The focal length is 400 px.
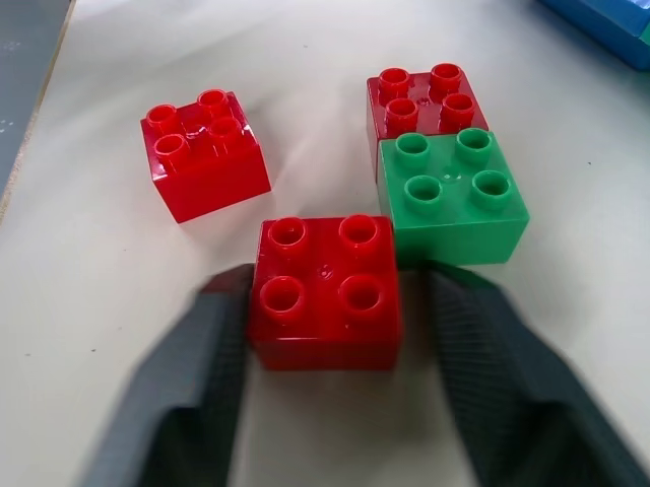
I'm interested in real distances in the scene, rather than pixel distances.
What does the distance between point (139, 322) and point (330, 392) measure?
5.6cm

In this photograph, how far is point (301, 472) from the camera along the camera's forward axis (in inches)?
3.28

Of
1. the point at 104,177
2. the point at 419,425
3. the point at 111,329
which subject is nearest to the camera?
the point at 419,425

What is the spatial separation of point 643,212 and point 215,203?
0.126 meters

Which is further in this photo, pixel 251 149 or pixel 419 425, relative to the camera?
pixel 251 149

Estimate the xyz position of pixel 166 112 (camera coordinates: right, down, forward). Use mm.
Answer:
(-49, -42, 128)

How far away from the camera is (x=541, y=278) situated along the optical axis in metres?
0.103

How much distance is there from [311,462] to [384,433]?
0.055ft

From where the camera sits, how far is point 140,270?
0.396 ft

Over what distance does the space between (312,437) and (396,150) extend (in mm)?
73

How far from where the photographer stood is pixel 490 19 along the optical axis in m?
0.183

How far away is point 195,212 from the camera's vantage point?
0.129 metres

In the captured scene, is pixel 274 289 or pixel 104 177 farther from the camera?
pixel 104 177

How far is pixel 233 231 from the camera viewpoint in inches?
4.93

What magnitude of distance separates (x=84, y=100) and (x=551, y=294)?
0.197 meters

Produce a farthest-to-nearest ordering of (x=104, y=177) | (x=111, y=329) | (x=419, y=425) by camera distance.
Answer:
(x=104, y=177) > (x=111, y=329) > (x=419, y=425)

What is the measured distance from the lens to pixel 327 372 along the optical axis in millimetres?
94

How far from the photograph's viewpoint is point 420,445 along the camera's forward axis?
0.084 metres

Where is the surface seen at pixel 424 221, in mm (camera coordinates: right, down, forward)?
(25, -5, 94)

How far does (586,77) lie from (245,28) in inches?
6.12

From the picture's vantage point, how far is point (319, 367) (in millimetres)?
92

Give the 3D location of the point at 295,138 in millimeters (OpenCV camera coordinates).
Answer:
(-9, -38, 149)

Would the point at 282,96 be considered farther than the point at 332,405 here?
Yes
